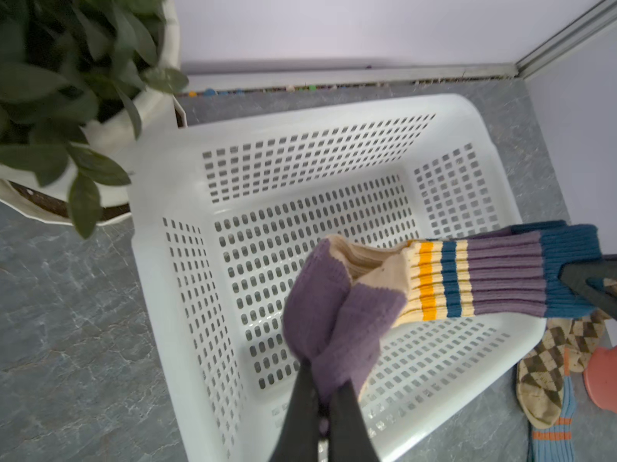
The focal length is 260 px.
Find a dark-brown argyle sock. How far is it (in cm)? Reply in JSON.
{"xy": [540, 384], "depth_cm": 38.5}
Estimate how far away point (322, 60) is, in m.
0.360
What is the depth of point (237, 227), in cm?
28.7
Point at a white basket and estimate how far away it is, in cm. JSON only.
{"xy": [383, 172], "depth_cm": 35.5}
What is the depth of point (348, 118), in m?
0.235
